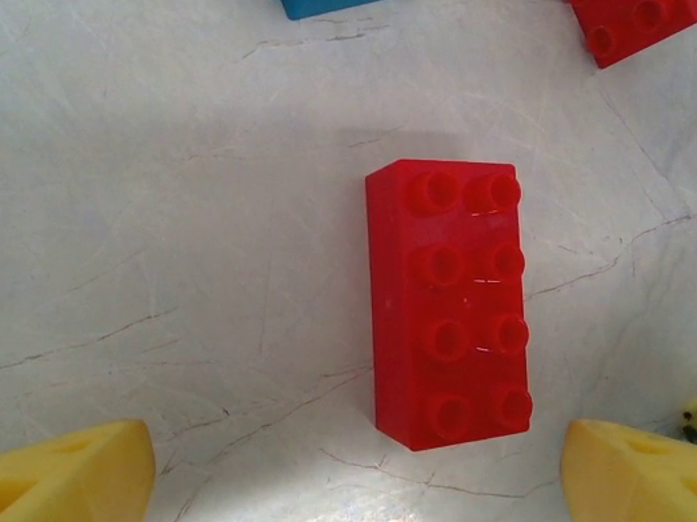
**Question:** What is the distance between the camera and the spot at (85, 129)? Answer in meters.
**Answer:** 0.110 meters.

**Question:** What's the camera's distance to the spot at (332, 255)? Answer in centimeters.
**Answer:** 12.7 centimeters.

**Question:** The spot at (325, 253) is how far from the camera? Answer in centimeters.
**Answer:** 12.7 centimeters.

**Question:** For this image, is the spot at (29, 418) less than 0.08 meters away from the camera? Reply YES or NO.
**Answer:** NO.

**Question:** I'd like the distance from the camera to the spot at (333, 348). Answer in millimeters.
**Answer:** 126 millimeters.

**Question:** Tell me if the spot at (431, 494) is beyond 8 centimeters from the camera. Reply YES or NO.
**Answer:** YES.

